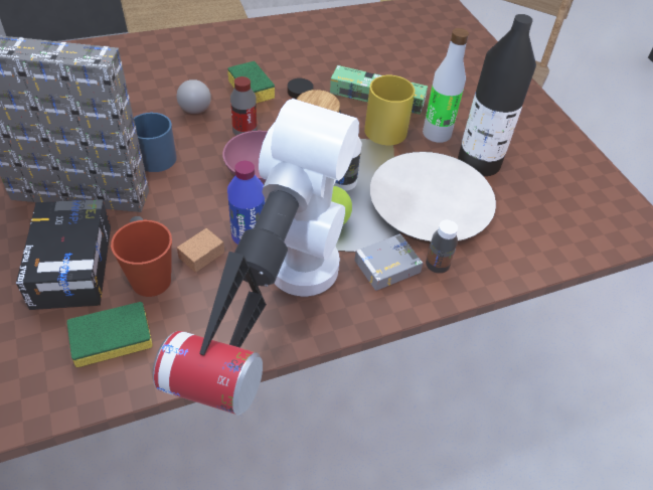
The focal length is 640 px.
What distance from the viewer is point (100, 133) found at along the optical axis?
997 mm

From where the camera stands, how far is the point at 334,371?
198.8 cm

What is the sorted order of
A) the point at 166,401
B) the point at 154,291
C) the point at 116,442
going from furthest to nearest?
the point at 116,442 > the point at 154,291 > the point at 166,401

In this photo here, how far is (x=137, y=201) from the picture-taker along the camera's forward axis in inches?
43.56

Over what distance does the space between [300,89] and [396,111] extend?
0.822 feet

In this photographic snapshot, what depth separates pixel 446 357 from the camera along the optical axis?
2041 millimetres

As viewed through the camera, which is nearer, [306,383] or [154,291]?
[154,291]

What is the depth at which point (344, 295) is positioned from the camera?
3.390 feet

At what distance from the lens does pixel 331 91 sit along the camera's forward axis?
137.7 cm

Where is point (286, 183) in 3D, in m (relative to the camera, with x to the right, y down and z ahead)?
(-0.053, -0.082, 0.858)

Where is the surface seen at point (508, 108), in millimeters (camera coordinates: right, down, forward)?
(320, -241, 1114)

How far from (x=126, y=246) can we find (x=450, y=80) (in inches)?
25.56

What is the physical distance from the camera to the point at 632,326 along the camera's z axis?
7.079 ft

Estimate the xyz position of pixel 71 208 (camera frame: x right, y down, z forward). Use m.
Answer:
(-0.402, -0.057, 1.032)

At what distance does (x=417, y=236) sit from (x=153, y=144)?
19.34 inches

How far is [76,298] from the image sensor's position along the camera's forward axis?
3.202 feet

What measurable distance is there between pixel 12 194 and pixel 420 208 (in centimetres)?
70.7

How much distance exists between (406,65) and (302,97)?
406 mm

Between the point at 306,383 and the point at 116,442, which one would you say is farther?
the point at 306,383

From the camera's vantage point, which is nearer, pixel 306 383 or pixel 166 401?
pixel 166 401

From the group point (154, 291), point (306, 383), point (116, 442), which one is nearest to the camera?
point (154, 291)

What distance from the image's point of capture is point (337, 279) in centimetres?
105.4

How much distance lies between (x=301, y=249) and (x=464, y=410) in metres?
1.178
